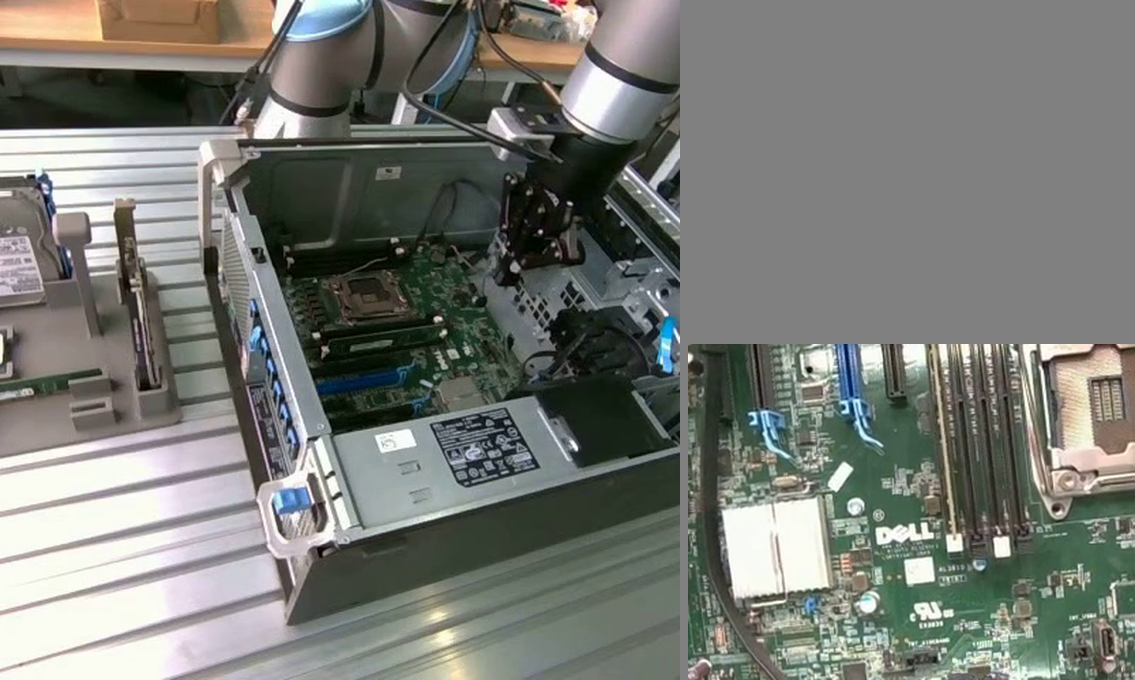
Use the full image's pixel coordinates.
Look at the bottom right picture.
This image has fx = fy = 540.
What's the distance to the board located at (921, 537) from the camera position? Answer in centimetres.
24.9
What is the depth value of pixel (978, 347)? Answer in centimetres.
24.5
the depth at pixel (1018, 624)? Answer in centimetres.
24.6
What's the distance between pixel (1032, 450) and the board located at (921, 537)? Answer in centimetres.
6.4
